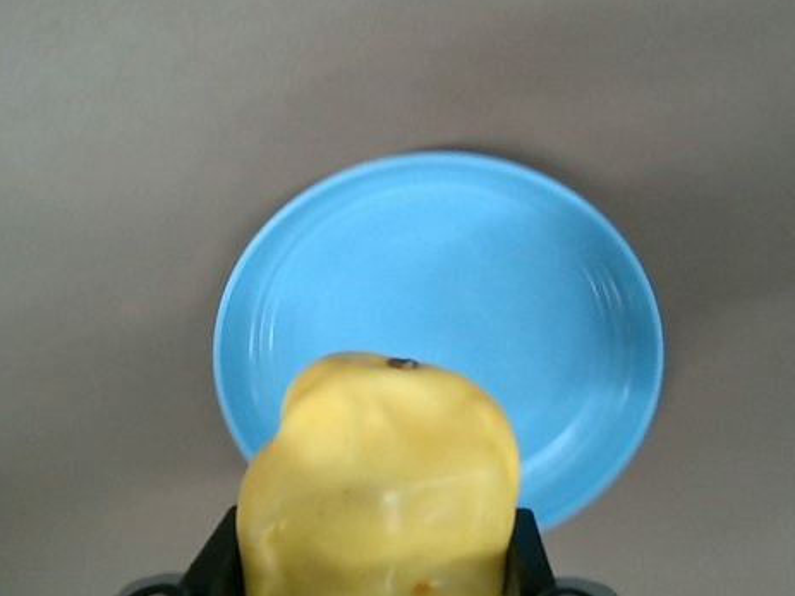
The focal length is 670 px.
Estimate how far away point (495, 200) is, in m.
0.278
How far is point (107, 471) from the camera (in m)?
0.346
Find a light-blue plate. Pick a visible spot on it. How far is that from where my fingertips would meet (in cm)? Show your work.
Where the fingertips would meet: at (384, 540), depth ≈ 16.4 cm
Light-blue plate: at (461, 261), depth ≈ 29.3 cm
Ahead = object depth − fingertip depth = 29.3 − 16.4 = 12.9 cm
Right of the fingertips ≈ 2.5 cm
Down from the fingertips ≈ -7.6 cm
Total distance = √(ahead² + right² + down²) = √(12.9² + 2.5² + (-7.6)²) = 15.2 cm
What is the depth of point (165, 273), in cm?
30.5
